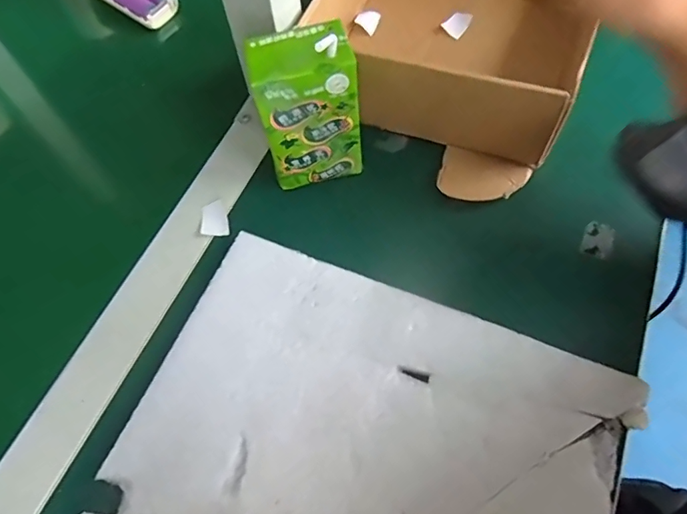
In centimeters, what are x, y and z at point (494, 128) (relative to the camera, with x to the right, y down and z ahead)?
(11.0, -9.3, 35.0)

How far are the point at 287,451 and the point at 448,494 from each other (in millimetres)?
94

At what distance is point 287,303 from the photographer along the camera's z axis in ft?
1.05

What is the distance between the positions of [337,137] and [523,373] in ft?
0.65

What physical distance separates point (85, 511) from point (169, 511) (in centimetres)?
5.1

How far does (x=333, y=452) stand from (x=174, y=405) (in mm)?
101

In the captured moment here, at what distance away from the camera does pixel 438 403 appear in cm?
29.0

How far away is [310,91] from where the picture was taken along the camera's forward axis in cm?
29.5

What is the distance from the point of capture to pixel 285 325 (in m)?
0.31

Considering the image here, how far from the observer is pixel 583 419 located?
0.28 meters

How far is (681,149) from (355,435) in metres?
0.23

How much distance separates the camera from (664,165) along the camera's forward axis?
25.6 centimetres

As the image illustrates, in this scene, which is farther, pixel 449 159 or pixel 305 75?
pixel 449 159

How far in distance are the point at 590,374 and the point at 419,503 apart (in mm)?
129

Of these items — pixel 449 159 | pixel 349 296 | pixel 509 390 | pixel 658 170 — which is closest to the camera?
pixel 658 170

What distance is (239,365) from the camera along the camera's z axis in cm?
30.3

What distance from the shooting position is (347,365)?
0.983 feet

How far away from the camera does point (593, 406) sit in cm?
28.6

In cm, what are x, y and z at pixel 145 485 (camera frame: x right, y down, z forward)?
(-11.3, 13.0, 27.5)

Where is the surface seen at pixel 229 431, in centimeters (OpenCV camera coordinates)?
(-6.8, 10.4, 28.7)

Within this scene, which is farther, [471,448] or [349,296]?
[349,296]

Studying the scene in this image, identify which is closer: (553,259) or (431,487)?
(431,487)

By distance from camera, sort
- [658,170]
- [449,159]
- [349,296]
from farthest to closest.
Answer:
1. [449,159]
2. [349,296]
3. [658,170]
